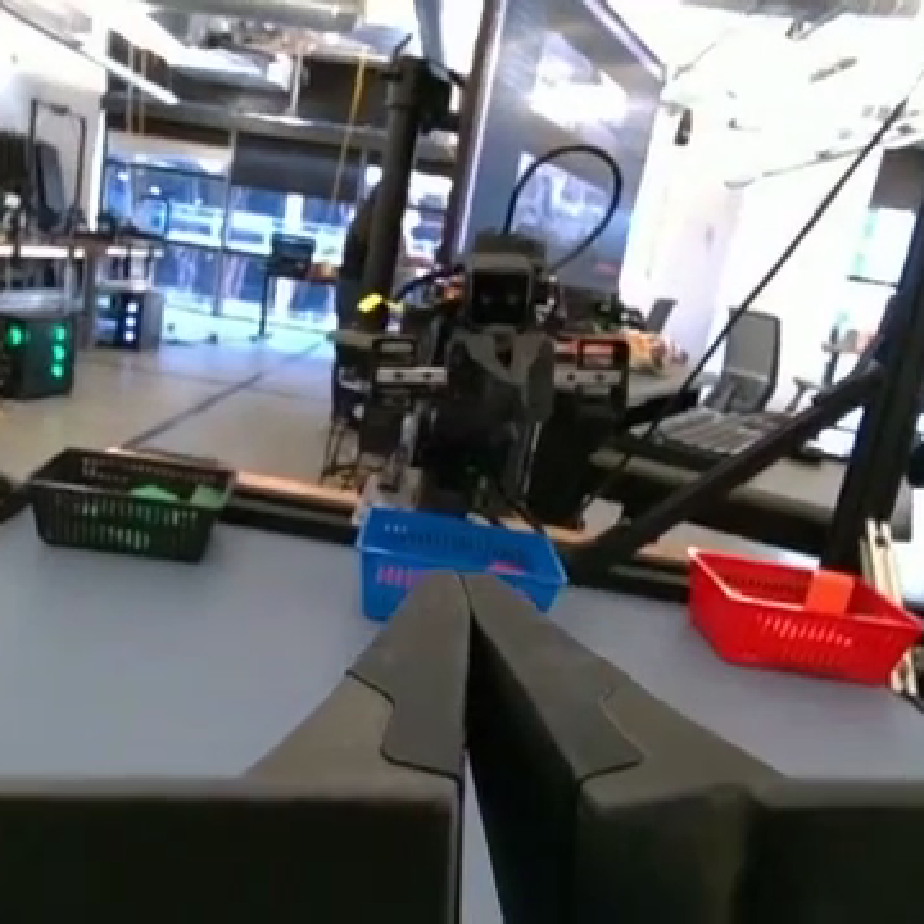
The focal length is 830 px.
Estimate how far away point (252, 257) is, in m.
5.625
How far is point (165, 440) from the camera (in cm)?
410.0
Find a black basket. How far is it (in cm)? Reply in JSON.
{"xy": [96, 517], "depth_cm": 64.2}
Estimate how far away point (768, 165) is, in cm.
462.1
